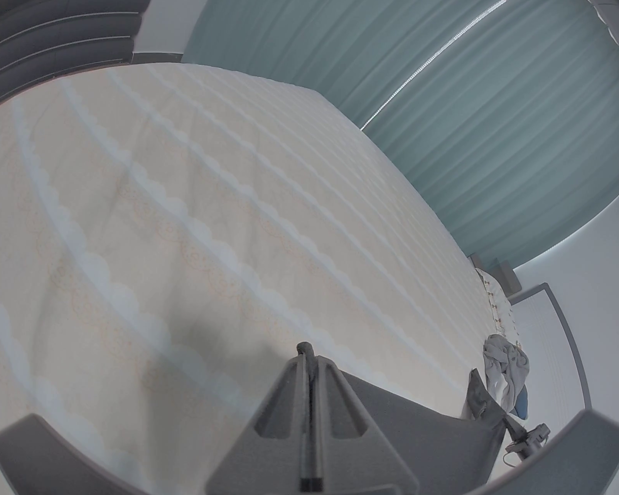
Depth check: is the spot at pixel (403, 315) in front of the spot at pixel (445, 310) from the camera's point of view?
yes
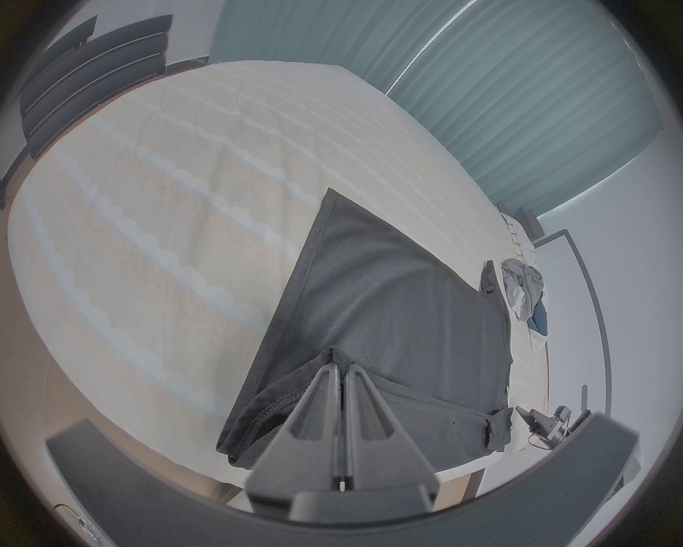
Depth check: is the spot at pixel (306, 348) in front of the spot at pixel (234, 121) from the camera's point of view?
yes
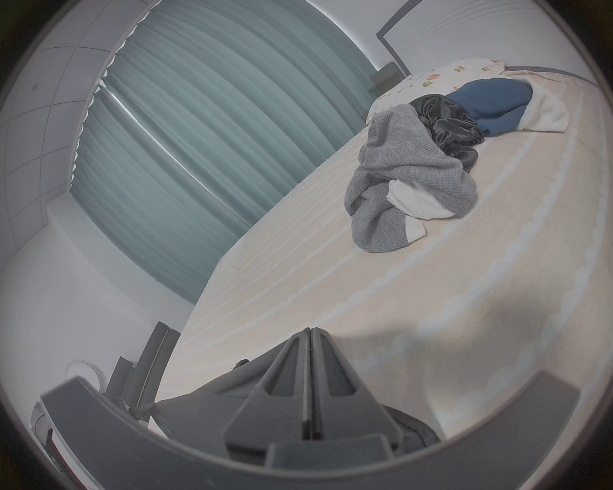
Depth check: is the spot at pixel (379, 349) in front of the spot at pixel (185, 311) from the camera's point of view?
yes
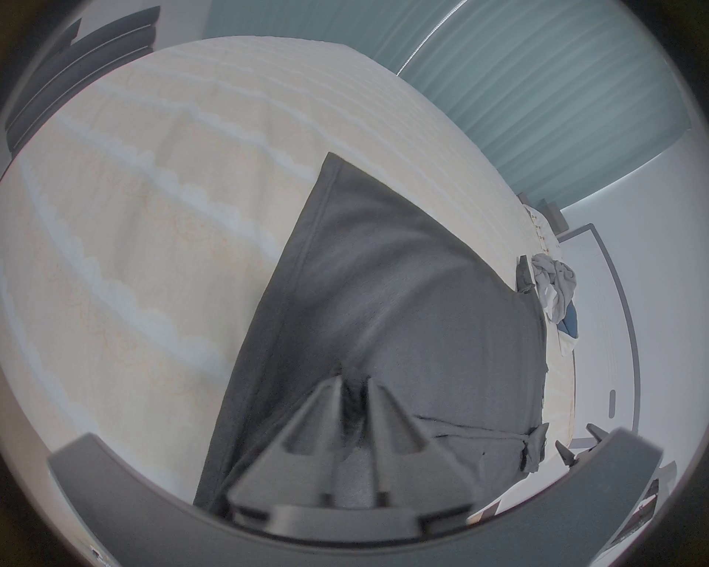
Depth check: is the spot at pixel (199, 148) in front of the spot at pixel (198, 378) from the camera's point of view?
no
